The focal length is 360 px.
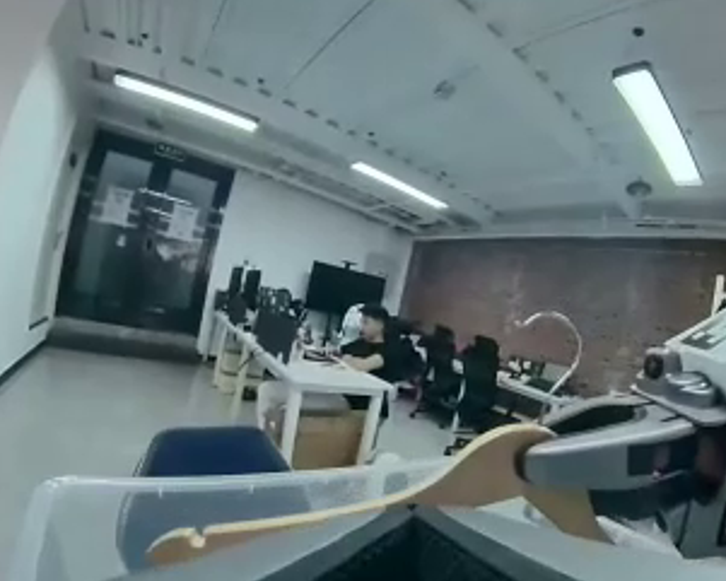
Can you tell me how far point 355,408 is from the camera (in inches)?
89.41

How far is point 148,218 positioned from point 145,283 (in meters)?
0.83

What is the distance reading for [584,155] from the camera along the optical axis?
8.074ft

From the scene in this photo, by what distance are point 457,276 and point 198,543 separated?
5.04 metres

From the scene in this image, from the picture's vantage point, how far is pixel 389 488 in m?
0.45

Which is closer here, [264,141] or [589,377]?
[589,377]

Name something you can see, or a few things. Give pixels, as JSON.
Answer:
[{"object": "hanger", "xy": [334, 514]}]

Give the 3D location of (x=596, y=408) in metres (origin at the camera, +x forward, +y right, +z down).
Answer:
(0.225, 0.170, 0.085)

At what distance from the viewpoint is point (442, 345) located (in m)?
4.17

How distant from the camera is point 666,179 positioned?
8.365 feet

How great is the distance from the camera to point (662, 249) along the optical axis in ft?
9.35

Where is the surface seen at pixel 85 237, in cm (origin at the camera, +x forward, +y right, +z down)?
(396.8, -340.2, -69.3)

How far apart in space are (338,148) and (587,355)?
3305 millimetres

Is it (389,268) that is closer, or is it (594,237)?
(594,237)

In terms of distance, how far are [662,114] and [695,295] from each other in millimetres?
2007

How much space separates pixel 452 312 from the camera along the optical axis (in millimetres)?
4895

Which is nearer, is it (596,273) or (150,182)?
(596,273)

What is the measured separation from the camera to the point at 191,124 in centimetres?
375.7
